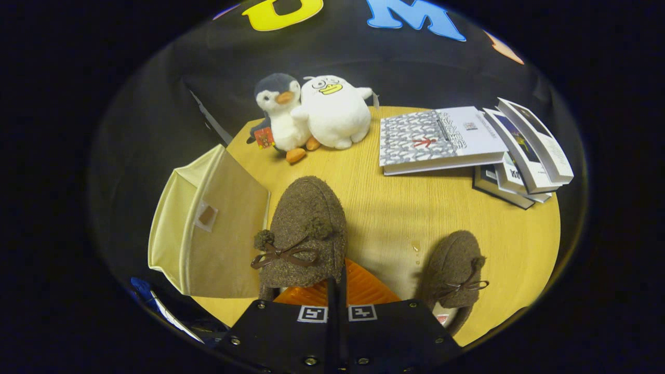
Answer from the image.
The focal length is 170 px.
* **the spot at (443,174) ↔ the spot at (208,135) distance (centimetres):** 113
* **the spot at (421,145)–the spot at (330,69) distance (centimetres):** 45
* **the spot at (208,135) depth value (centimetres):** 74
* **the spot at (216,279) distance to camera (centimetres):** 16
